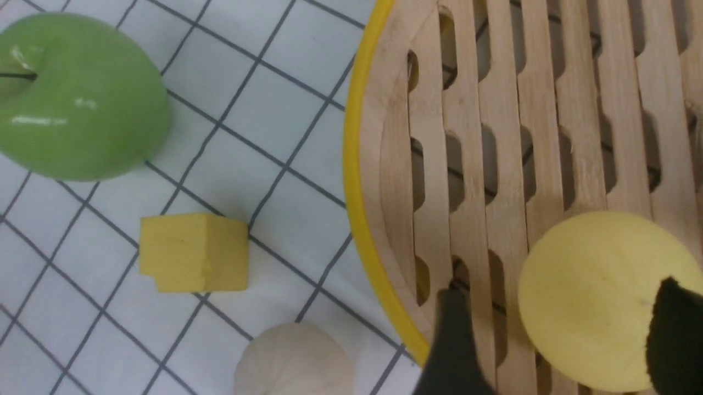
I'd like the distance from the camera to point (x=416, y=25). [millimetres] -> ~207 millimetres
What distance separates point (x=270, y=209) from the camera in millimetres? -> ~257 millimetres
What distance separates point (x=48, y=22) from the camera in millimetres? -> ~231 millimetres
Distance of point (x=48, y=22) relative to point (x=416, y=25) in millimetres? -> ~170 millimetres
